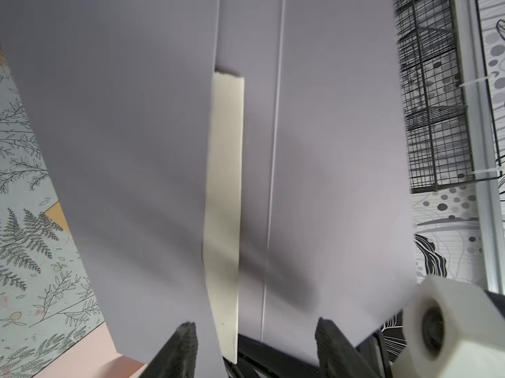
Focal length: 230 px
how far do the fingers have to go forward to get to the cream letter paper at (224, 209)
18 millimetres
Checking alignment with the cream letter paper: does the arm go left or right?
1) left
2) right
1
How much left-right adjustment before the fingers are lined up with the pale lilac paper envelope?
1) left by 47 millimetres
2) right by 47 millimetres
1
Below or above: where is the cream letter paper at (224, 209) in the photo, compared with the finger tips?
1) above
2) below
1
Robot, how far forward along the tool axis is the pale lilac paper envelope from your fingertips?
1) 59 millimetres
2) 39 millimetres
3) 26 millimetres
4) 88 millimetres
3
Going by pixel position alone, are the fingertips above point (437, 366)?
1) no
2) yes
2
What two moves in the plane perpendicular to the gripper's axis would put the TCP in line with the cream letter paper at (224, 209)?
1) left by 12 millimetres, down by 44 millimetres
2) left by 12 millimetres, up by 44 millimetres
2
